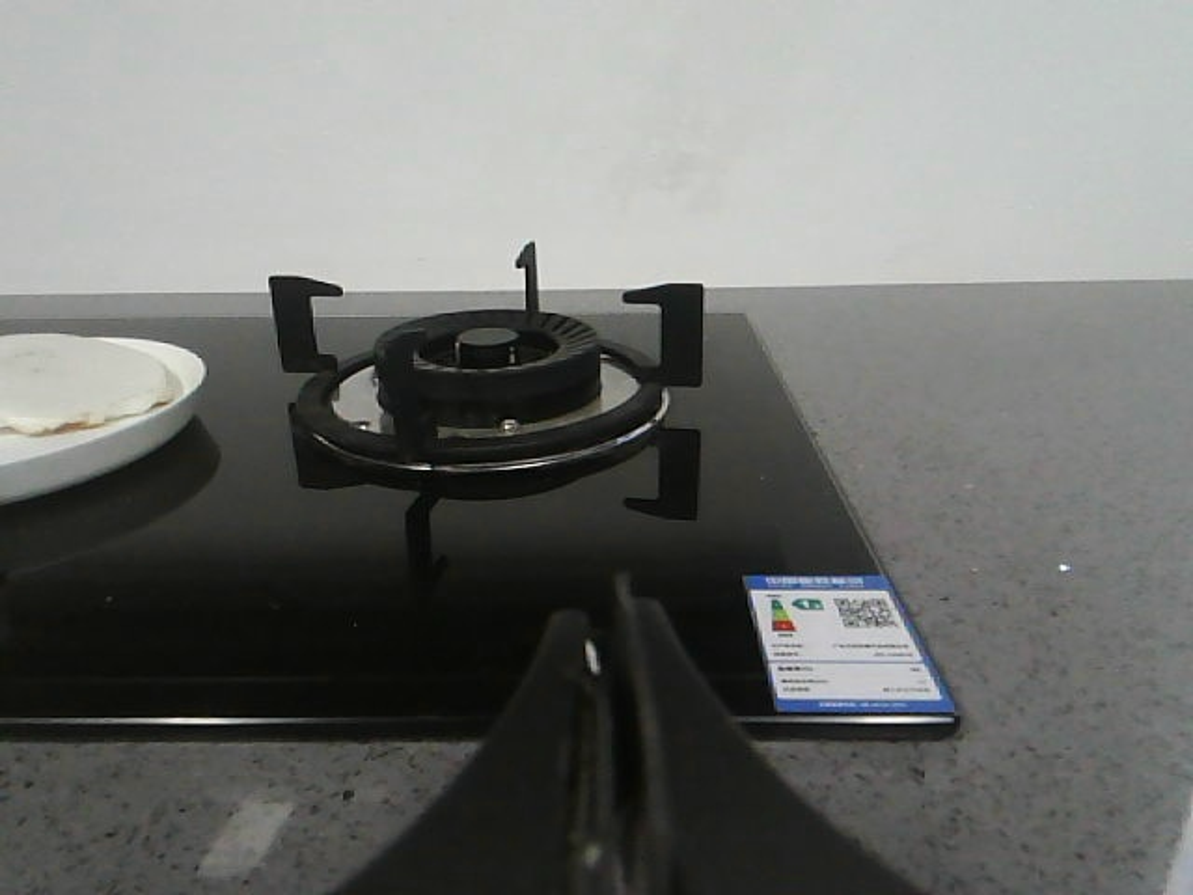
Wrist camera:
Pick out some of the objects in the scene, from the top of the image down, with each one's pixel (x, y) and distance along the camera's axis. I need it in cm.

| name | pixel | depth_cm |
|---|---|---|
| white flatbread | [49, 383] | 44.1 |
| white plate | [30, 467] | 35.7 |

